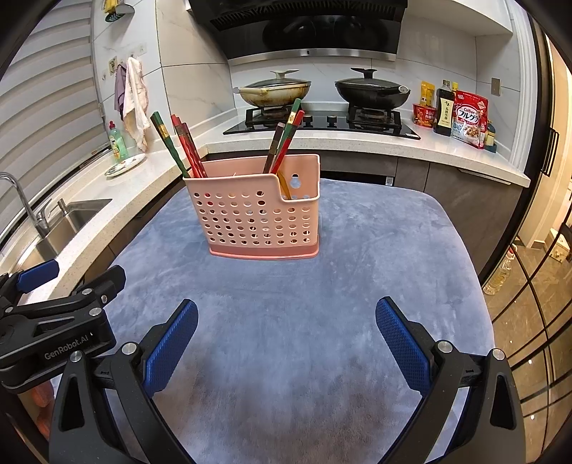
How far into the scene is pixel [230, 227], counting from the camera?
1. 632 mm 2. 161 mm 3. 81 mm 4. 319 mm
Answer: 4
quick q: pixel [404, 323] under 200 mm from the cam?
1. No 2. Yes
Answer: 2
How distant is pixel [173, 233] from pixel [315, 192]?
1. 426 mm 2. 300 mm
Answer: 2
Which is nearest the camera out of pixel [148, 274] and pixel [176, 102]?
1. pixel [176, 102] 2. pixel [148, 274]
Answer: 2
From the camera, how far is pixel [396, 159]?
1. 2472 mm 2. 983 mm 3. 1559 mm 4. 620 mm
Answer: 4
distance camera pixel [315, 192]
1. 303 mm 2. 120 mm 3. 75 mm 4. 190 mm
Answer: 1
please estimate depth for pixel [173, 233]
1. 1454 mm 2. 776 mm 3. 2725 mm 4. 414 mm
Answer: 4
